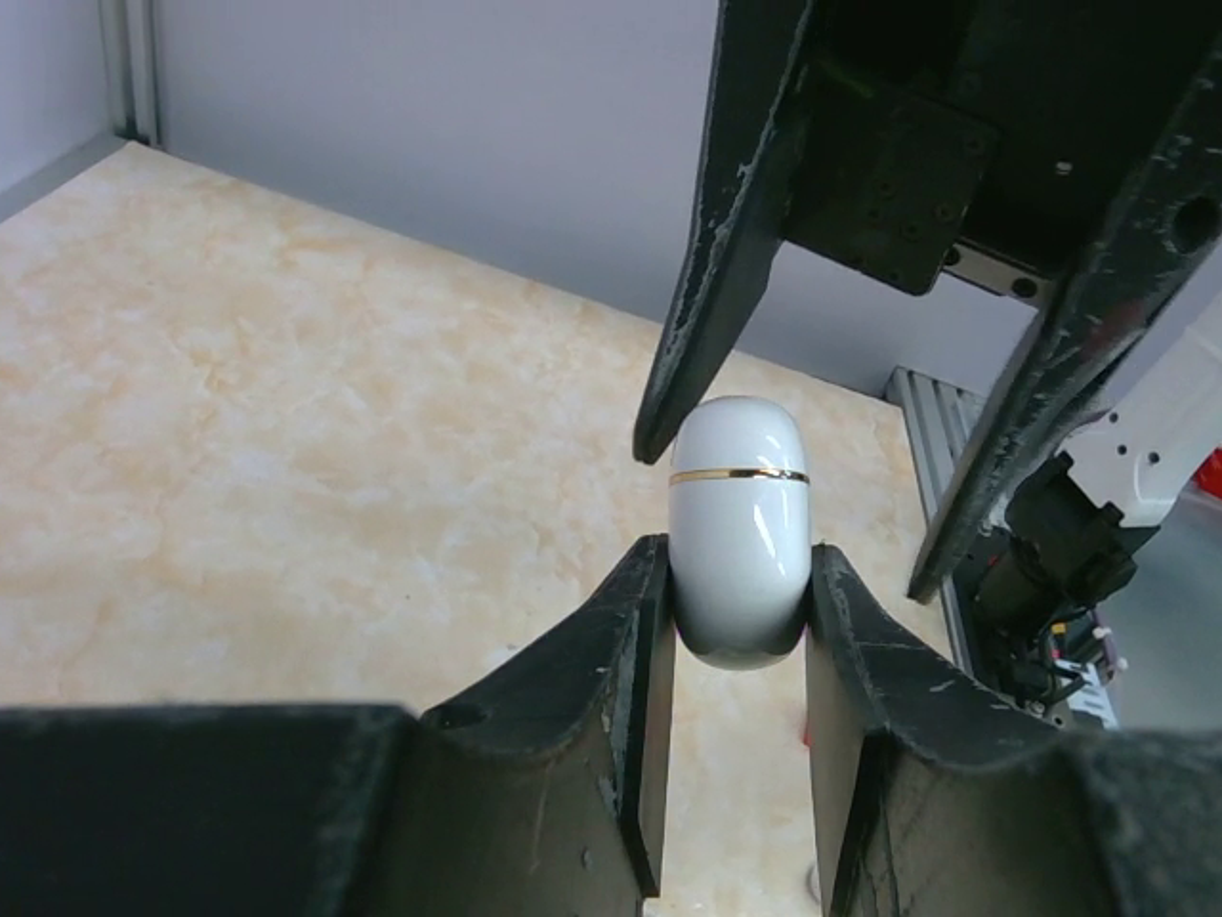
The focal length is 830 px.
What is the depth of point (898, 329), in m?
0.842
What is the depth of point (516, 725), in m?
0.070
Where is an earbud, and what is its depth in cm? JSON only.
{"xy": [737, 486], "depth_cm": 12.3}
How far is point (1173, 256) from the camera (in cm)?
13.9
